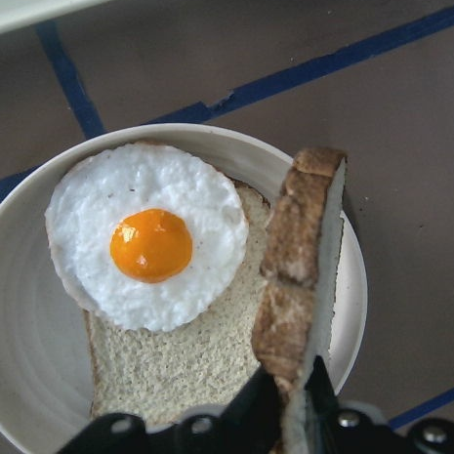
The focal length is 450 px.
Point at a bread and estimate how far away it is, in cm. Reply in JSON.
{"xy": [299, 266], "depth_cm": 12.8}
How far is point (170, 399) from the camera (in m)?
0.242
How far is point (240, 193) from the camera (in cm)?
22.5
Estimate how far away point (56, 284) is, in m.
0.228
